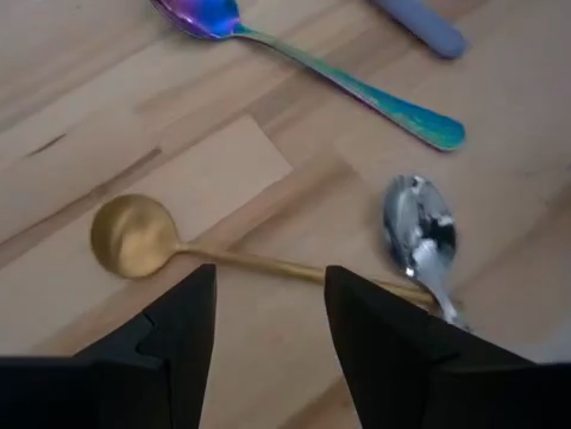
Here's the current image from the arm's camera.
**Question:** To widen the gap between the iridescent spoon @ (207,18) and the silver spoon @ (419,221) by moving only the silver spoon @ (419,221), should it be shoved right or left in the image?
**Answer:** right

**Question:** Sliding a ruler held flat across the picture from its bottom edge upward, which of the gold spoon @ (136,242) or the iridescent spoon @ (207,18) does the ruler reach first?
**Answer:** the gold spoon

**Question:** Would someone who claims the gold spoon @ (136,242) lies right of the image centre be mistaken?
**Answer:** yes

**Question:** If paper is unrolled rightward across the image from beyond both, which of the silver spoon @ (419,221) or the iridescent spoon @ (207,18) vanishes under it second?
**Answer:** the silver spoon

